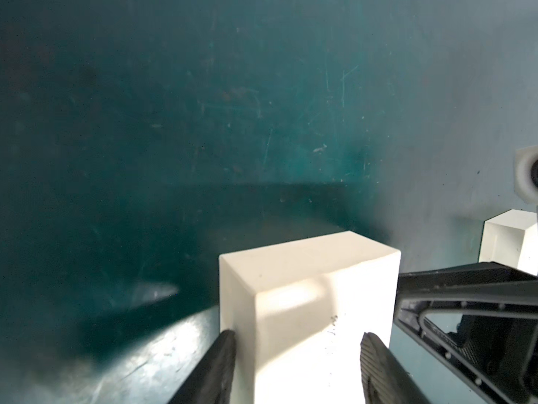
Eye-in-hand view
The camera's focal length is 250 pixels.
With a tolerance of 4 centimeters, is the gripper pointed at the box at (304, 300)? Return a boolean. True
